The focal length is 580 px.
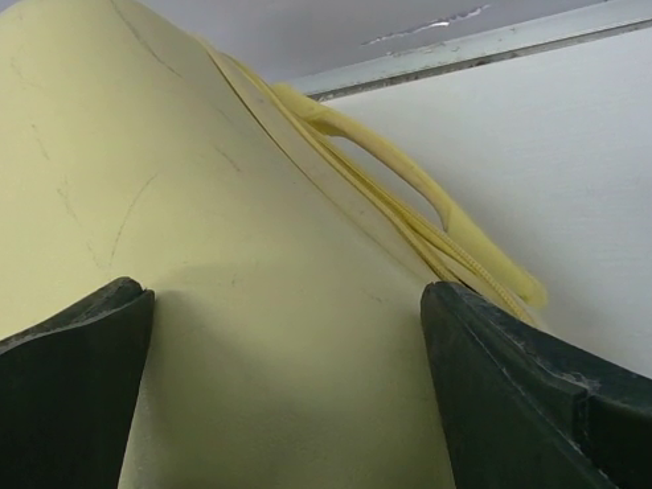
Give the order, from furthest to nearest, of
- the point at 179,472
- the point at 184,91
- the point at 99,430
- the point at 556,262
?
the point at 556,262
the point at 184,91
the point at 179,472
the point at 99,430

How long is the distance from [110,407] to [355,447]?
0.179ft

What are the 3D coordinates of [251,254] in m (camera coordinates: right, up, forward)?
(-0.020, -0.003, 0.153)

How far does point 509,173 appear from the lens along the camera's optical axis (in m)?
0.344

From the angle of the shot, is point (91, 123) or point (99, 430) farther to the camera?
point (91, 123)

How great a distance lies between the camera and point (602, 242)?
0.304 m

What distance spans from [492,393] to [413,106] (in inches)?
12.70

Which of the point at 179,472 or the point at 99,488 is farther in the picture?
the point at 179,472

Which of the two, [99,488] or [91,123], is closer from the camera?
[99,488]

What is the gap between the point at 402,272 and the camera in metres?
0.160

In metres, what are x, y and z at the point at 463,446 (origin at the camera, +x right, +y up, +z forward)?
(0.028, -0.041, 0.121)

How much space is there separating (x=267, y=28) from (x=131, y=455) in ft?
1.238

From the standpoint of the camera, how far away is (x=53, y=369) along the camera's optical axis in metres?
0.091

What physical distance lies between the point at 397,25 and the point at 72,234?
12.46 inches

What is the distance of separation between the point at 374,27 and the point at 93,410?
378 mm

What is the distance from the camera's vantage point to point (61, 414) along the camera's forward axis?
9.3 cm

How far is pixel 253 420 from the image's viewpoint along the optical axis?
0.441ft

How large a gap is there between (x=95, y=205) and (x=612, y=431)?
155 mm

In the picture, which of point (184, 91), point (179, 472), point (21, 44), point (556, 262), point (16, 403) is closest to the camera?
point (16, 403)

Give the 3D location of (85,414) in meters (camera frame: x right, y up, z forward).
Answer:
(-0.044, -0.031, 0.104)

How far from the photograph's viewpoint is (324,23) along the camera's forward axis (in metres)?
0.427

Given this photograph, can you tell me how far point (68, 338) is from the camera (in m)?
0.098

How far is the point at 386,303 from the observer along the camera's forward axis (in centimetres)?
14.8
